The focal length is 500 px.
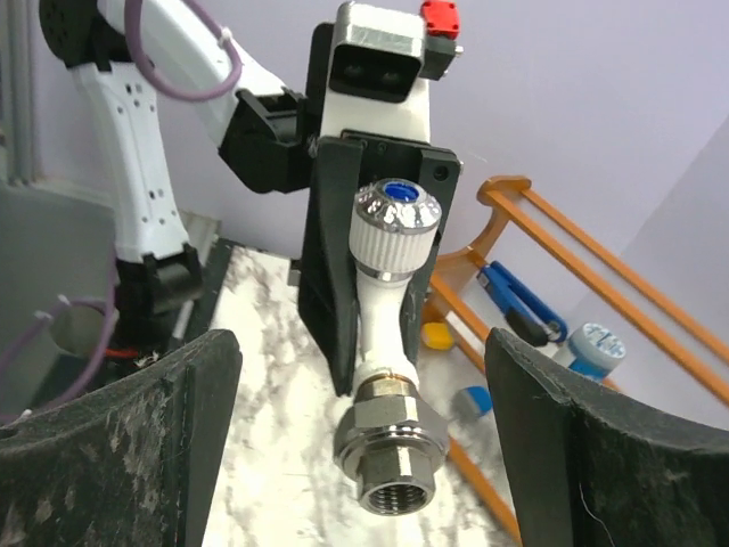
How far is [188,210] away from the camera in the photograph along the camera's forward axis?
849 mm

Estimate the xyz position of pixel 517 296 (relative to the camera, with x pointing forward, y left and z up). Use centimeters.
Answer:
(69.4, -21.7, -3.3)

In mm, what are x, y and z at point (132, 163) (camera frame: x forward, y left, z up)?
(497, 231, 109)

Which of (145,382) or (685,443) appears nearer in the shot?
(685,443)

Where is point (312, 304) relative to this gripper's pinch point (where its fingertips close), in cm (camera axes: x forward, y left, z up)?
(12.1, 2.7, 0.3)

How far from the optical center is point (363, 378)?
0.638ft

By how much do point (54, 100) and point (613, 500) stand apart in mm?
852

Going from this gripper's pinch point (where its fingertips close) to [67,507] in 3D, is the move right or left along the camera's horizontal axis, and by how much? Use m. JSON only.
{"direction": "left", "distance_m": 0.040}

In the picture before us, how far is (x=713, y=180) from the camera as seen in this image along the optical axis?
800 mm

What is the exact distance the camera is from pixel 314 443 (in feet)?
1.983

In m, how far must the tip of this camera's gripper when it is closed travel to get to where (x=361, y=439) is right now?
0.041

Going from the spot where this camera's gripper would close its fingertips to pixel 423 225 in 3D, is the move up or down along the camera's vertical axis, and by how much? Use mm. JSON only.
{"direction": "up", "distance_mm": 39}

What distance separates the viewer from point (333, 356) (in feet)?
0.782

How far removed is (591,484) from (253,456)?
547mm

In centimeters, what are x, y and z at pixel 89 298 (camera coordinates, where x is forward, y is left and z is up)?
(64.3, 35.5, -3.2)

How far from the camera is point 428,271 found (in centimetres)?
24.5

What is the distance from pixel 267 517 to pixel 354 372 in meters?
0.391

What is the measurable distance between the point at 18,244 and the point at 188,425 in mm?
707

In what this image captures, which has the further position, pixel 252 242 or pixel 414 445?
pixel 252 242

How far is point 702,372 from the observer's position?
48.4cm

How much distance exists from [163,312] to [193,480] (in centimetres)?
47.9

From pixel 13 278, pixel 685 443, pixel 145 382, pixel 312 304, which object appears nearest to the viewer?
pixel 685 443

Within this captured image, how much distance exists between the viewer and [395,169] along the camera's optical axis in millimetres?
253

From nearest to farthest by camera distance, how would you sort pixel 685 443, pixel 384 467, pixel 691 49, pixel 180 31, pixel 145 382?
pixel 685 443 < pixel 145 382 < pixel 384 467 < pixel 180 31 < pixel 691 49

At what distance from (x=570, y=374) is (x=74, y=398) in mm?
581

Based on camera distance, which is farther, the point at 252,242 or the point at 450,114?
the point at 252,242

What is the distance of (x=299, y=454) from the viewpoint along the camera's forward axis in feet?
1.924
